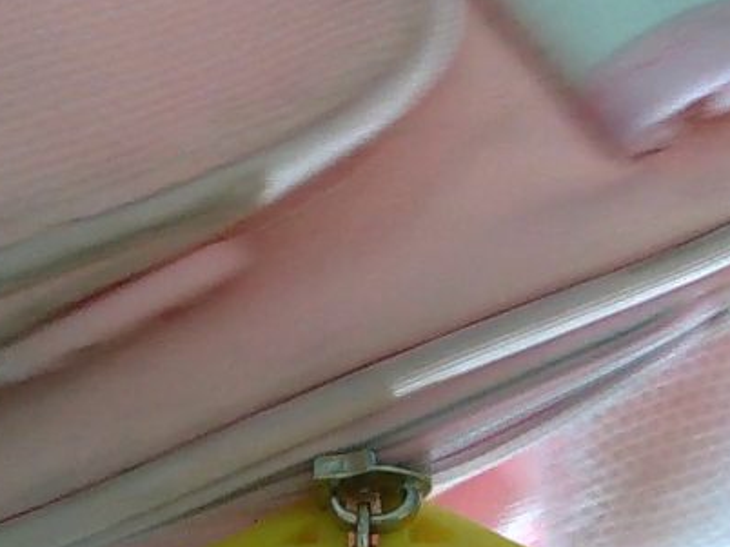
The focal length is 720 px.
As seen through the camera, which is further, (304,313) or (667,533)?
(667,533)

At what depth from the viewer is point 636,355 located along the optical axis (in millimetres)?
103

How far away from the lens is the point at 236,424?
0.084 meters

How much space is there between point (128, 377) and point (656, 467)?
91 mm

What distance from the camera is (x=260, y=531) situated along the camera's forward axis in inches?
3.18

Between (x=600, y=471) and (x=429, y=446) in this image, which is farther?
(x=600, y=471)

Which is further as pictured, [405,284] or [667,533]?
[667,533]

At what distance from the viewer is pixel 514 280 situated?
9.3 centimetres

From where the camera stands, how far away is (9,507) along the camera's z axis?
8.1cm

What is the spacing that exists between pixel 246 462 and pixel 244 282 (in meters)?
0.022

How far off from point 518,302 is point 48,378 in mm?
59

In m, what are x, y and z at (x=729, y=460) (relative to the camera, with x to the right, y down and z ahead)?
(0.066, 0.034, 0.129)

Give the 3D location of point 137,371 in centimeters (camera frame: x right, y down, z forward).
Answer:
(-2.8, 1.2, 8.6)

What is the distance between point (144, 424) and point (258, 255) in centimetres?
2.5

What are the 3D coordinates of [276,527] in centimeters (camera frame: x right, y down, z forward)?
(-1.0, 2.9, 8.2)

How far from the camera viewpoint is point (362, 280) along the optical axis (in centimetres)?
9.2

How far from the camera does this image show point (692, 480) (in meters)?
0.128

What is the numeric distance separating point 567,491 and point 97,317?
0.264ft

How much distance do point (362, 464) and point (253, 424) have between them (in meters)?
0.014

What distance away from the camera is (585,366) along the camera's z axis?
98 mm

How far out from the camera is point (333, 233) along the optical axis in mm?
93
